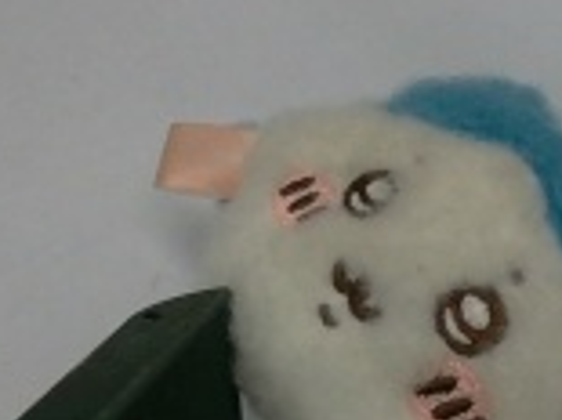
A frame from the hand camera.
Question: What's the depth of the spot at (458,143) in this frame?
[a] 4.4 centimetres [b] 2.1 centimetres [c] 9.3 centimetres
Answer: c

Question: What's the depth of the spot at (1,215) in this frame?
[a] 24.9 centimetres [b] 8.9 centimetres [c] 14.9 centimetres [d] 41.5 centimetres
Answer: c

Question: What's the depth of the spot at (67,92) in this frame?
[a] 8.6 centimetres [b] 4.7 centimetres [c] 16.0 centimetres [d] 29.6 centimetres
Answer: c

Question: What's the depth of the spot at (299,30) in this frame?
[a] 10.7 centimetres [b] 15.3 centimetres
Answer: b

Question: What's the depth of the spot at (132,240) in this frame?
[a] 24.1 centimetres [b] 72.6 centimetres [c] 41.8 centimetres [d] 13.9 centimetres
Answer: d

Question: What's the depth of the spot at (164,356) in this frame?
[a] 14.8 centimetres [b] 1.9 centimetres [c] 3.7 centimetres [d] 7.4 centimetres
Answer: d

